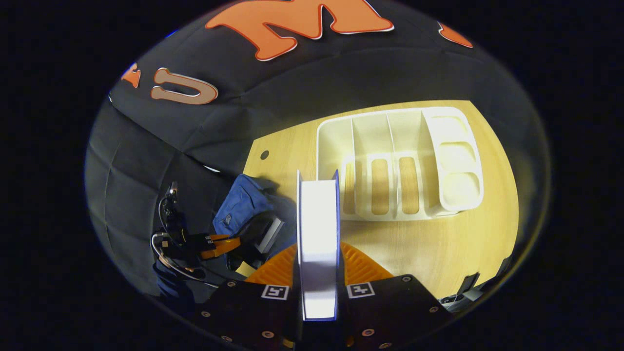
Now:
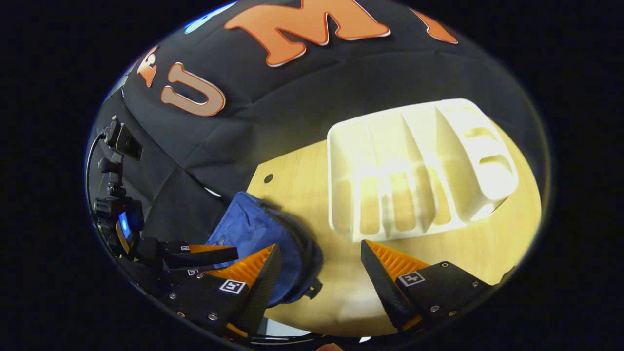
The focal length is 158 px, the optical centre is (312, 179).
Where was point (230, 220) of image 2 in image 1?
[234, 200]
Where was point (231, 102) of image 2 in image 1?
[223, 93]
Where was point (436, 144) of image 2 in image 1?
[418, 142]
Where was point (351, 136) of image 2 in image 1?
[338, 131]
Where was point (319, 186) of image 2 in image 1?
[311, 167]
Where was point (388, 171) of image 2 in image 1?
[371, 159]
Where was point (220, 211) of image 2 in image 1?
[220, 186]
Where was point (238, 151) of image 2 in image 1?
[234, 132]
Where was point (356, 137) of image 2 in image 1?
[344, 133]
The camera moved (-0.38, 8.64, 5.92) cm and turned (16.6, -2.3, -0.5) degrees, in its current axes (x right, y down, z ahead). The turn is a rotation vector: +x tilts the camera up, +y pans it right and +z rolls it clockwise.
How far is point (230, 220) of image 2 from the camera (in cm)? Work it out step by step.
Same point in image 1: (234, 200)
Lens distortion: too large to triangulate
Estimated depth ≈ 43.3 cm
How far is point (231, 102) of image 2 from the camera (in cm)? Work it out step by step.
Same point in image 1: (223, 93)
Lens distortion: too large to triangulate
Estimated depth ≈ 42.0 cm
